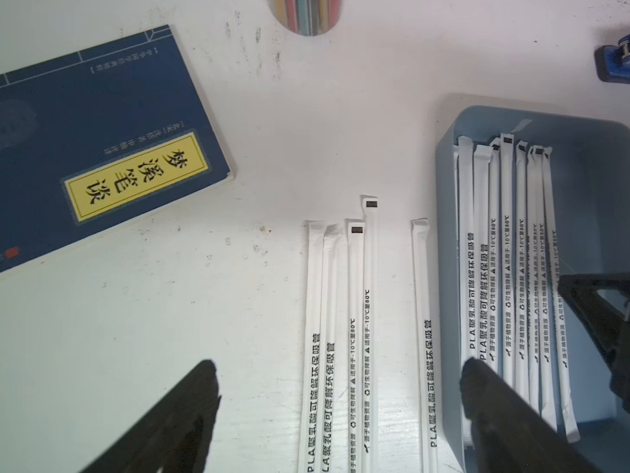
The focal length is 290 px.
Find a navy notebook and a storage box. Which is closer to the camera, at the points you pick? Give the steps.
Navy notebook: at (75, 141), depth ≈ 20.8 cm
Storage box: at (600, 188), depth ≈ 28.6 cm
Compare the depths: 20.8 < 28.6
Closer: navy notebook
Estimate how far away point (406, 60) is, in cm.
27.6
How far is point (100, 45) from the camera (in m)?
0.22
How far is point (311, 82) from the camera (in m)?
0.26
